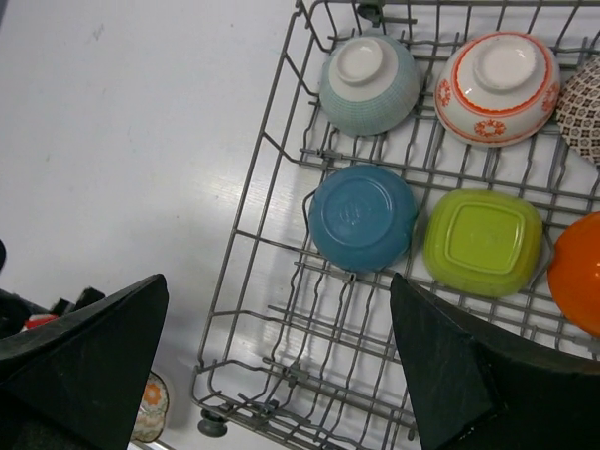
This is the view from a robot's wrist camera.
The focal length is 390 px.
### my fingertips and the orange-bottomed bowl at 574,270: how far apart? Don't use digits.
Thirty centimetres

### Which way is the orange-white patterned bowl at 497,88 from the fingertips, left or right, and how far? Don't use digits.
Nineteen centimetres to the right

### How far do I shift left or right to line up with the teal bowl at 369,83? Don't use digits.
Eight centimetres to the right

